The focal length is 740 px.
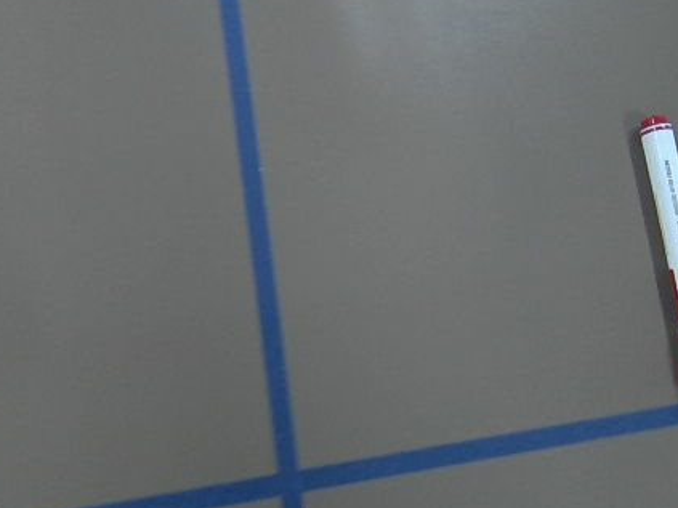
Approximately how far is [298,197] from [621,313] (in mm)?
172

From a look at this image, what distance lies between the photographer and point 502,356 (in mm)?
367

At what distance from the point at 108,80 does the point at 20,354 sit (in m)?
0.14

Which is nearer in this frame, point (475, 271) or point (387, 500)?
point (387, 500)

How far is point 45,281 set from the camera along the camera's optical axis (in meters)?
0.34

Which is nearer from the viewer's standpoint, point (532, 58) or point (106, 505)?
point (106, 505)

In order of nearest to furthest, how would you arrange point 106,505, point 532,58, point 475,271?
1. point 106,505
2. point 475,271
3. point 532,58

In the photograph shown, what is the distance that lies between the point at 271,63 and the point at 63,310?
0.517 ft

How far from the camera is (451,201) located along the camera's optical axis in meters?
0.38

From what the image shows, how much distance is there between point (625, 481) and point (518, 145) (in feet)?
0.57

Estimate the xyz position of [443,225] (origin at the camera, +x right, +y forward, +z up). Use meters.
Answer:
(0.052, 0.374, 0.014)

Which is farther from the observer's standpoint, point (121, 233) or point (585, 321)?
point (585, 321)

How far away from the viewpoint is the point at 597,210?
388mm

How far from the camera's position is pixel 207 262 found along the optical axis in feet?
1.15

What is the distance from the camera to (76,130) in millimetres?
352

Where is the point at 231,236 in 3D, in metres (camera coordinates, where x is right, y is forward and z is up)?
(-0.052, 0.356, 0.008)

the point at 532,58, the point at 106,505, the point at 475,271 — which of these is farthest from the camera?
the point at 532,58

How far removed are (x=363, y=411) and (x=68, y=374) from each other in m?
0.14

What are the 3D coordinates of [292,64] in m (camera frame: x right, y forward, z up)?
(-0.024, 0.376, 0.095)

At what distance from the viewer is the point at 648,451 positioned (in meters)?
0.37

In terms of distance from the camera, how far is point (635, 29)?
411 millimetres

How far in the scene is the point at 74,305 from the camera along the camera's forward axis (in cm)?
33.8

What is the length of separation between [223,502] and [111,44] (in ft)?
0.74
